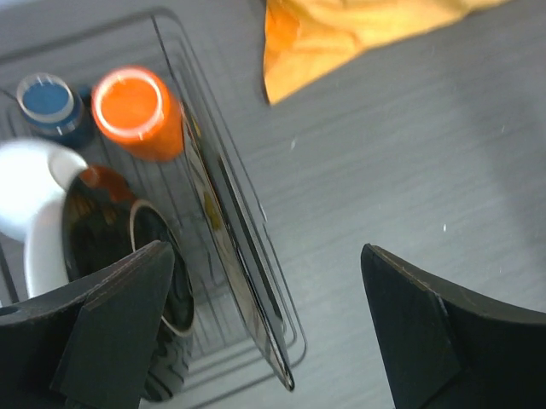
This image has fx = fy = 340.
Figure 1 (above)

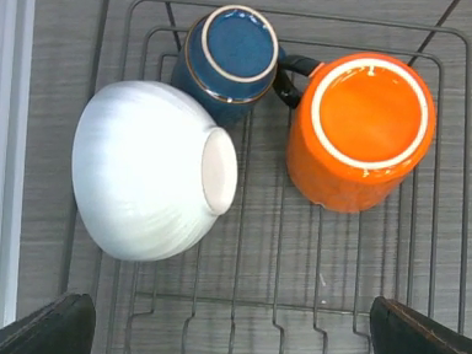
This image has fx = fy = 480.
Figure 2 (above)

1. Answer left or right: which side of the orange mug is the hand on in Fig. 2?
left
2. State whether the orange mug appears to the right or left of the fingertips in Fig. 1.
left
